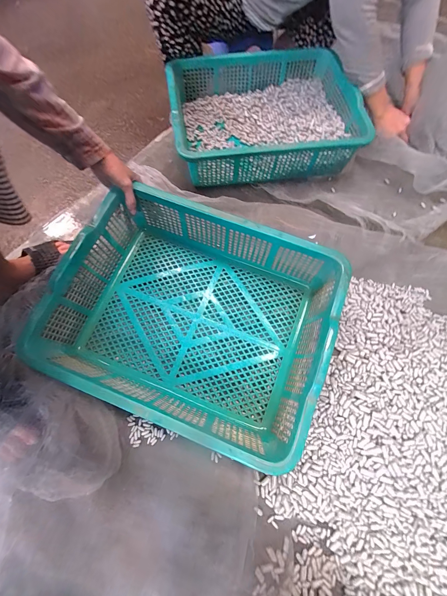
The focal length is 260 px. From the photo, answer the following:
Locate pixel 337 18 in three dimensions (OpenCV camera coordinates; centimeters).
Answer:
(26.0, -63.5, 59.6)

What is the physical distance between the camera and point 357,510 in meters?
0.439

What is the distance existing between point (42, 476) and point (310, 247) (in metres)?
0.603

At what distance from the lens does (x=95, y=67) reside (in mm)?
1152

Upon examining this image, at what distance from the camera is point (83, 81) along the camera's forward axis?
3.653ft

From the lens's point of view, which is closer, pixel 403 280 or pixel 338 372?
pixel 338 372

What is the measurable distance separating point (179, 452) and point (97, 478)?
13.7 centimetres

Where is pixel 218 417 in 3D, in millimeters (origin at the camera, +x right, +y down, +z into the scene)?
(-10, 226, 495)

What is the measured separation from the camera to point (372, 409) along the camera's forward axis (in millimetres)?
468

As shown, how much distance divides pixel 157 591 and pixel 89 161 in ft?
2.280

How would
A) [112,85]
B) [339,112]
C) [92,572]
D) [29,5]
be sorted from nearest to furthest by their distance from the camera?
[92,572] < [339,112] < [112,85] < [29,5]

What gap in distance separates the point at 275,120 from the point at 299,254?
529mm

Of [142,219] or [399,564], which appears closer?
[399,564]

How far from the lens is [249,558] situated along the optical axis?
38.4 cm

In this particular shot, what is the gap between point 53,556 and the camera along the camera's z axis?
38.2 centimetres

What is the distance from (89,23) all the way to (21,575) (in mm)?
1973

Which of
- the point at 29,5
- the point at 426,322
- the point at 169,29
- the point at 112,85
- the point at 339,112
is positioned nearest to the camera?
the point at 426,322

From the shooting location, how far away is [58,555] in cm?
38.5

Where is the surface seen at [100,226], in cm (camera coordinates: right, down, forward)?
(-23.7, -13.8, 50.6)

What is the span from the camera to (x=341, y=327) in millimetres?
560

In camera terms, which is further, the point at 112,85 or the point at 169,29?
the point at 112,85

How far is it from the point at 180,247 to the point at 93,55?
49.45 inches

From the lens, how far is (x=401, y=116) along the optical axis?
714mm
